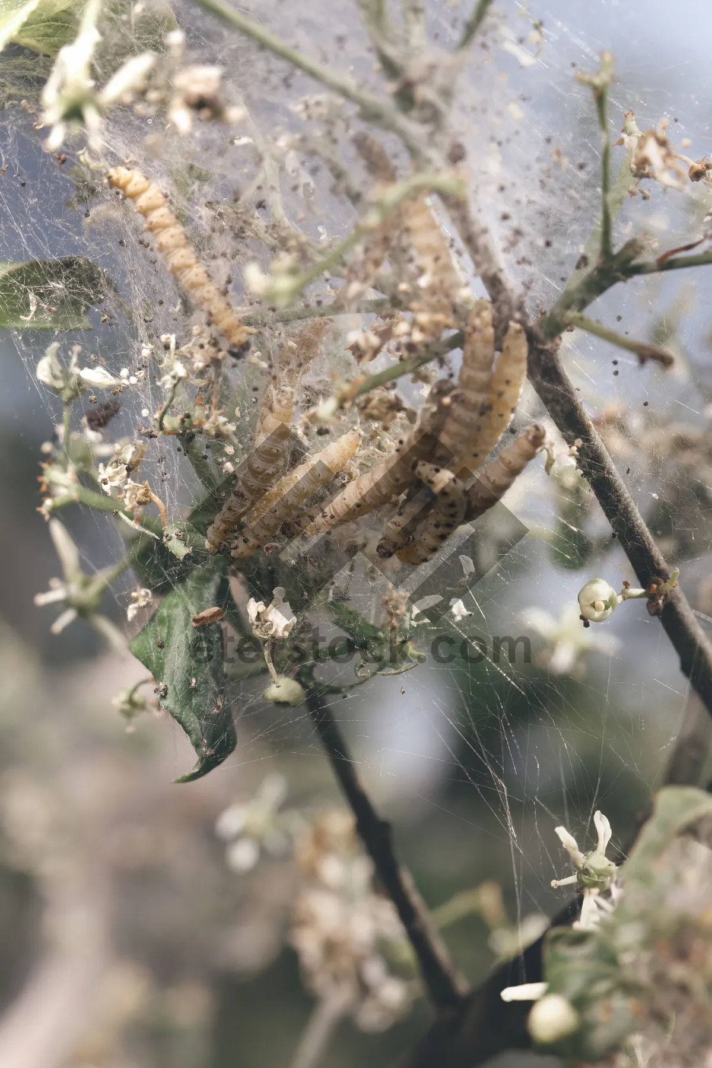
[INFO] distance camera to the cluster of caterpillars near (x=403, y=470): 2.9 in
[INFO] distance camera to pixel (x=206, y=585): 3.6 in
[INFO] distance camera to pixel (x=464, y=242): 2.8 in
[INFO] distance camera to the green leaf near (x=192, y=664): 3.5 in
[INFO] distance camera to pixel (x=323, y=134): 2.8 in
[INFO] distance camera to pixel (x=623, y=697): 4.2 in
